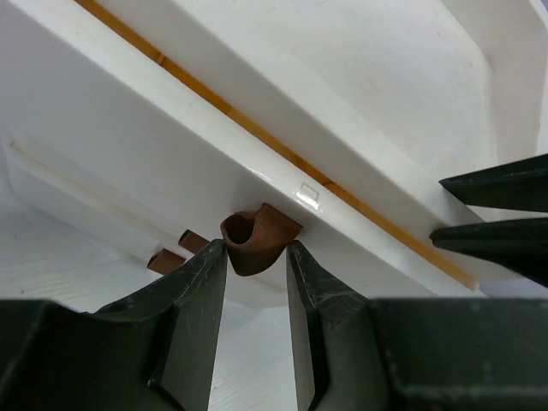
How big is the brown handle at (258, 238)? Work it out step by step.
Actual size ~ 3.0 cm
Opposite edges: (228, 249), (299, 225)
Size in the image = sqrt((299 - 228)**2 + (249 - 225)**2) = 75 px
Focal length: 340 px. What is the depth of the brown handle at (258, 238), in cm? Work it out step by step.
Distance = focal length * actual size / size in the image = 340 * 3.0 / 75 = 13.6 cm
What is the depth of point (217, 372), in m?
0.313
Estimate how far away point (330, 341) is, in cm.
5.0
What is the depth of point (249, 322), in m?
0.347
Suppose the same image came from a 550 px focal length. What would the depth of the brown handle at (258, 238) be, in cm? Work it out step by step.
Distance = focal length * actual size / size in the image = 550 * 3.0 / 75 = 22.0 cm
